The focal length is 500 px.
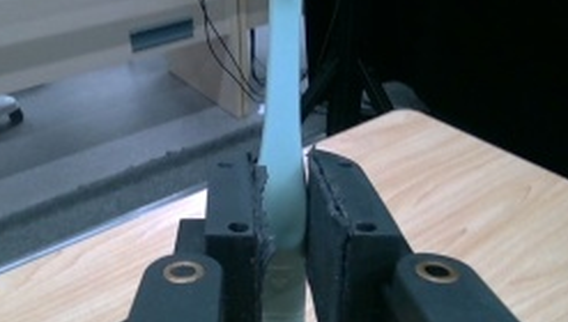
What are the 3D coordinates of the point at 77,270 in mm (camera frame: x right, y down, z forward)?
(-169, 89, 390)

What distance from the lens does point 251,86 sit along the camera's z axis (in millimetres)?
1794

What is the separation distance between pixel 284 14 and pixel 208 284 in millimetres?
60

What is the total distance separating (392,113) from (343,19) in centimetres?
94.3

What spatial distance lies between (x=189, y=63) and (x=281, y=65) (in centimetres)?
202.1

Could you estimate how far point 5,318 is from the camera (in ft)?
1.14

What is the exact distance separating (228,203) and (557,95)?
4.464 ft

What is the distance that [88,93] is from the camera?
2.09 m

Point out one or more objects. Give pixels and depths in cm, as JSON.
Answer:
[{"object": "pale toothbrush", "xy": [284, 97], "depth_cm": 10.4}]

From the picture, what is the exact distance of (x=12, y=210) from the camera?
1425 mm

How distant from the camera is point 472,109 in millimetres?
1491

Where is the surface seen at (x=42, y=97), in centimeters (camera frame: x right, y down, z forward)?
(-104.7, -27.5, 206.5)

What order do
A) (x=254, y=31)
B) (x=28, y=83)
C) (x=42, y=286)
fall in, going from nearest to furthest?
(x=42, y=286)
(x=28, y=83)
(x=254, y=31)

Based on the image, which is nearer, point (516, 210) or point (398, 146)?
point (516, 210)

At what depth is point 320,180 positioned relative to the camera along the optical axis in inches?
3.78

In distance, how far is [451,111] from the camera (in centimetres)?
155.6

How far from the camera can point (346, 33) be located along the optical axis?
4.905 feet

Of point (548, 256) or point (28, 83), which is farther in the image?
point (28, 83)
